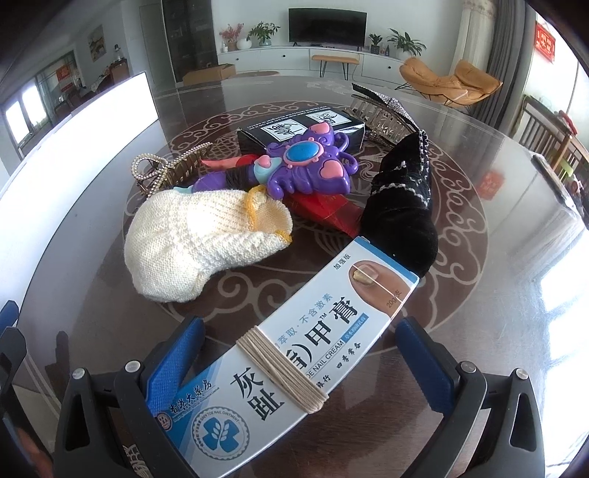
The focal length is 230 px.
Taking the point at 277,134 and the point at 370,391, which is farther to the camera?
the point at 277,134

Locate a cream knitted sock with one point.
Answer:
[199, 239]

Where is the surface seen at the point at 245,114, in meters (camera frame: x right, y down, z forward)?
(-0.072, -0.189, 0.262)

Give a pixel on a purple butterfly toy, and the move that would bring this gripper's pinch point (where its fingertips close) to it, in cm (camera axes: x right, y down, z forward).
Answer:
(305, 164), offset (0.3, -8.4, -1.2)

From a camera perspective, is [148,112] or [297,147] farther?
[148,112]

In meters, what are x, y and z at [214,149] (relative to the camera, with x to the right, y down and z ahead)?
(-0.087, -0.108, 0.209)

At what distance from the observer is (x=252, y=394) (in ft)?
0.23

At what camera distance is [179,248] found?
0.10 m

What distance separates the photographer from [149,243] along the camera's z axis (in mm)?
97

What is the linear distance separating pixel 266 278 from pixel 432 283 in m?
0.10

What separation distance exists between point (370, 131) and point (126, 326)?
10.69 inches

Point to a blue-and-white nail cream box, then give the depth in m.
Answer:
[294,349], 0.083 m

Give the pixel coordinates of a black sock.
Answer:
(401, 213)

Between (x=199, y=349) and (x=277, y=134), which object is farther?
(x=277, y=134)

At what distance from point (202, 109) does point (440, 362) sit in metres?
0.41

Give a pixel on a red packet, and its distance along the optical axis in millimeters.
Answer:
[324, 206], 130 millimeters

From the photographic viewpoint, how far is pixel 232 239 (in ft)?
0.37

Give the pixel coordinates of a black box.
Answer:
(302,128)

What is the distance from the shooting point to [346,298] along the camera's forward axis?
9.6cm

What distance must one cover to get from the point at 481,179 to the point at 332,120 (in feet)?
0.63

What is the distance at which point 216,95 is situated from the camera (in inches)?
13.11

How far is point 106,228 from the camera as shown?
0.15 metres

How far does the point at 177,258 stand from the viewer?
10.1 centimetres
